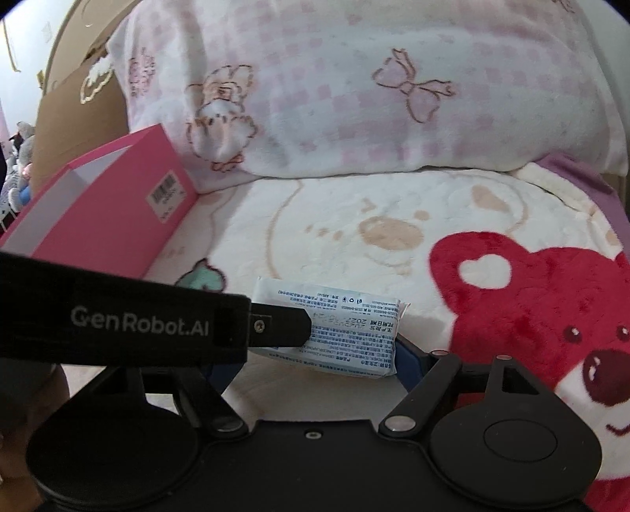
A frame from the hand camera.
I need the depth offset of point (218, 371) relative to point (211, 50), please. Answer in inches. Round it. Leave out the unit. -6
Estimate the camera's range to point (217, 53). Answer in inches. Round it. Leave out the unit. 11
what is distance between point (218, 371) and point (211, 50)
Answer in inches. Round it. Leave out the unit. 14
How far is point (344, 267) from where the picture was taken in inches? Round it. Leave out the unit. 8
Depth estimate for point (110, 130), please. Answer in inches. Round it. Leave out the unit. 16
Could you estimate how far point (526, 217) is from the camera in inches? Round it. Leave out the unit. 8
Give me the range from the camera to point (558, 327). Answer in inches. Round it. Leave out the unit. 5
